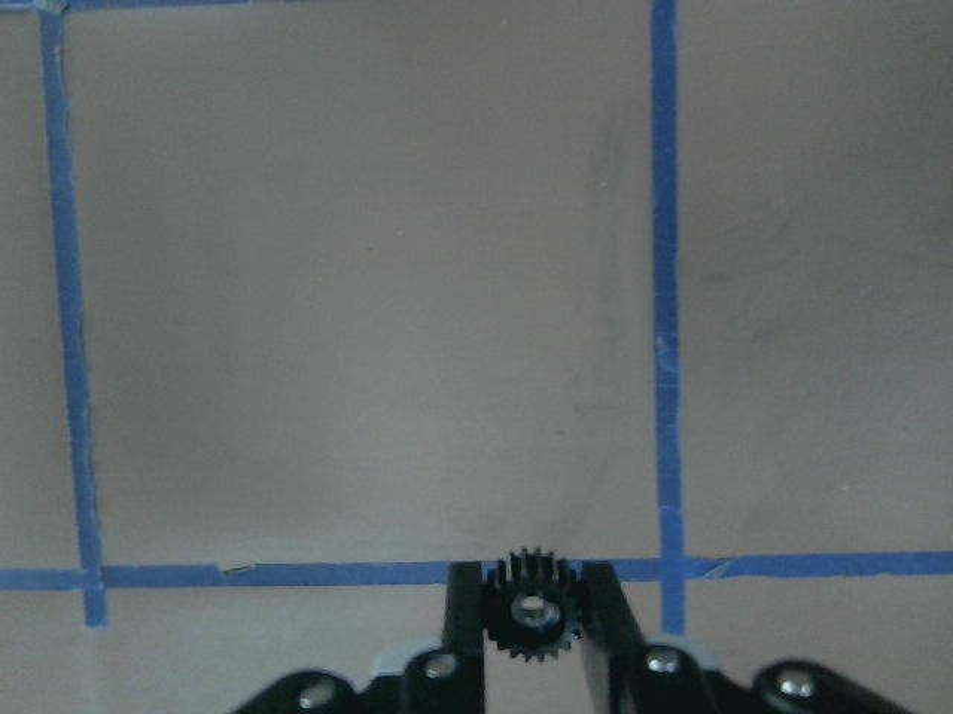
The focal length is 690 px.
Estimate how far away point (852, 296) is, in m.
0.276
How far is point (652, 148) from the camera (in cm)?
27.4
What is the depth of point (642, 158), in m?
0.274
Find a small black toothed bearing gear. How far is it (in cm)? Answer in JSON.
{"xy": [530, 591], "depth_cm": 14.2}
